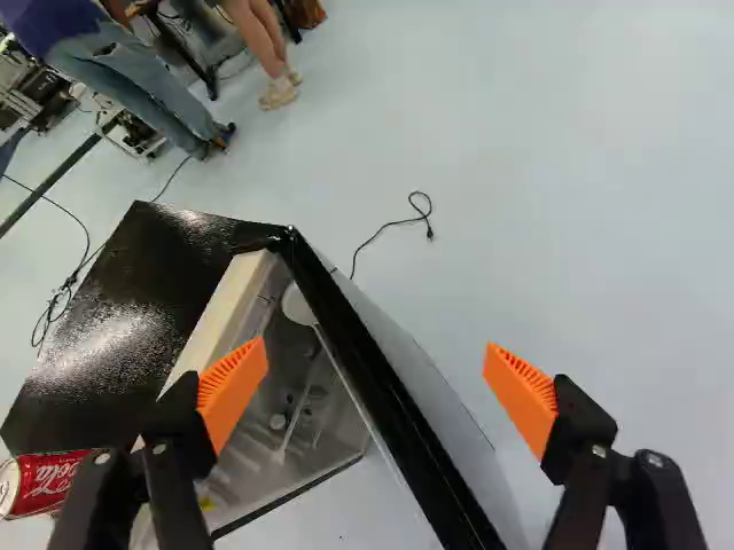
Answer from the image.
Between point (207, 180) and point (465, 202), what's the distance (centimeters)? 182.9 cm
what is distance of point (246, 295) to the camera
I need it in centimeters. 36.7 cm
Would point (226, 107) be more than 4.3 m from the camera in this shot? no
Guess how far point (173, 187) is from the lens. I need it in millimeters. 2082 mm
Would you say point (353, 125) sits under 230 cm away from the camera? yes
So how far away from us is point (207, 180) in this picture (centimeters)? 197.7 cm
